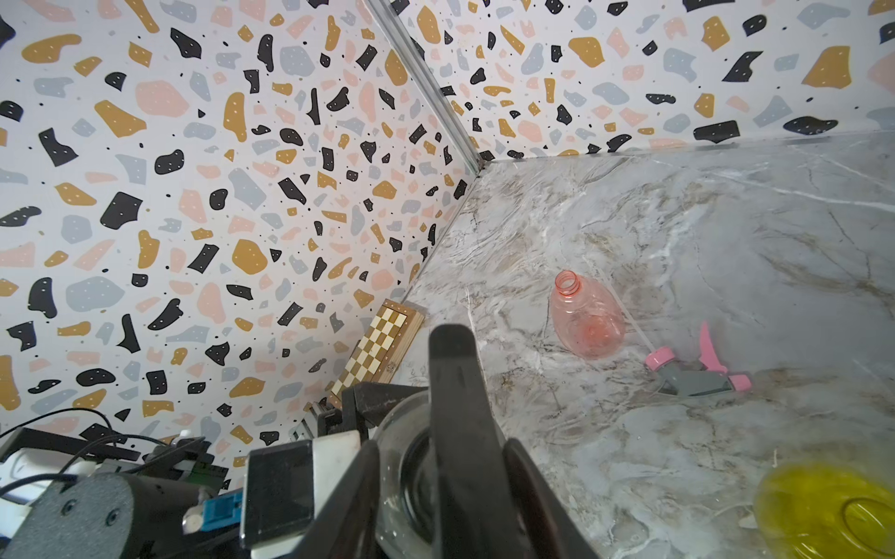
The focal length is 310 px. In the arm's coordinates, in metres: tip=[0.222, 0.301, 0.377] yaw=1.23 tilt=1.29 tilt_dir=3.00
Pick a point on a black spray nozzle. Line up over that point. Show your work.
Black spray nozzle: at (456, 387)
Going straight down, the gripper lands at: (651, 556)
Error right in the picture ≈ 0.016 m, after correcting for the viewing angle (in raw pixels, the point is left of the landing spot)
Error up in the picture ≈ 0.010 m
Picture right, in the arm's axes = (cos(yaw), sin(yaw)) = (cos(1.23), sin(1.23)) = (0.334, 0.942)
Picture up, in the arm's axes = (-sin(yaw), cos(yaw)) = (-0.942, 0.334)
Move = error right × picture right + error up × picture up = 0.016 × (0.334, 0.942) + 0.010 × (-0.942, 0.334) = (-0.004, 0.018) m
New position = tip + move = (0.222, 0.301) + (-0.004, 0.018) = (0.218, 0.319) m
Length of the move = √((-0.004)² + 0.018²) = 0.018 m
Lined up before moving (within 0.02 m)? 0.018 < 0.02, so yes
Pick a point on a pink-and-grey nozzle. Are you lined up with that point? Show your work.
Pink-and-grey nozzle: at (697, 376)
Going straight down, the gripper lands at: (651, 556)
Error right in the picture ≈ 0.108 m
Error up in the picture ≈ 0.139 m
Picture right, in the arm's axes = (cos(yaw), sin(yaw)) = (cos(1.23), sin(1.23)) = (0.334, 0.942)
Picture up, in the arm's axes = (-sin(yaw), cos(yaw)) = (-0.942, 0.334)
Move = error right × picture right + error up × picture up = 0.108 × (0.334, 0.942) + 0.139 × (-0.942, 0.334) = (-0.095, 0.148) m
New position = tip + move = (0.222, 0.301) + (-0.095, 0.148) = (0.127, 0.449) m
Length of the move = √((-0.095)² + 0.148²) = 0.176 m
Lined up (within 0.02 m)? 0.176 ≥ 0.02, so no
